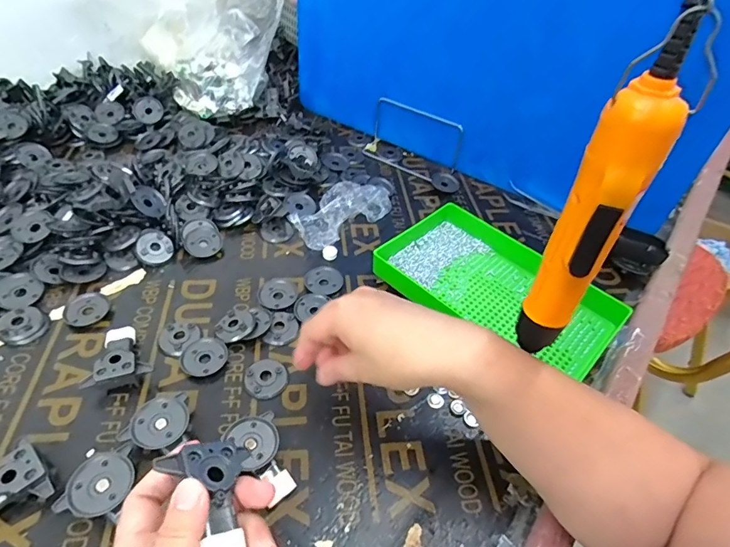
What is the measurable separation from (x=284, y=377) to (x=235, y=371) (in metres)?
0.05

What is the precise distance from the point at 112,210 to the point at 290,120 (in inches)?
13.26

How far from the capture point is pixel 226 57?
2.403ft

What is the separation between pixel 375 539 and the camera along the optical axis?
33.3 cm

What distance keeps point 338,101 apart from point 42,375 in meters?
0.57

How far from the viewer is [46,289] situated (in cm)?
47.1

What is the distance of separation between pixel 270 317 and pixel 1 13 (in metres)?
0.67

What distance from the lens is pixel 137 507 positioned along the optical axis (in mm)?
252

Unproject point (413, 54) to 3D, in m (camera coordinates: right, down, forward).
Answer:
(0.070, -0.320, 0.646)

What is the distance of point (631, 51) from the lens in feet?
1.30

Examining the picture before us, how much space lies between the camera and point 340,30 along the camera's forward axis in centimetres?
68.2

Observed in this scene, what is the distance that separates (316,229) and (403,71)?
293 mm

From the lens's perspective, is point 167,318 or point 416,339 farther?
point 167,318

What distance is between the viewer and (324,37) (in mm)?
698

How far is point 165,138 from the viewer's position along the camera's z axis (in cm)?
68.5

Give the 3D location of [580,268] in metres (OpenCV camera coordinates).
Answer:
(0.123, -0.003, 0.253)

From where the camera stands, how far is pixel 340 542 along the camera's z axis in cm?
33.0

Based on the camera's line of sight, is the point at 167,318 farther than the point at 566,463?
Yes

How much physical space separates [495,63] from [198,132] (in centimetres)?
44.6

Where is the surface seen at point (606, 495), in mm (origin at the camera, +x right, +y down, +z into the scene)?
(162, 149, 297)

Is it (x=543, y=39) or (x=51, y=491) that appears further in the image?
(x=543, y=39)

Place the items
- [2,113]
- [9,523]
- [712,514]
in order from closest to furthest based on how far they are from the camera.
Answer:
[712,514], [9,523], [2,113]

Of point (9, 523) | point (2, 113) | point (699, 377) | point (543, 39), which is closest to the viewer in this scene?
point (9, 523)
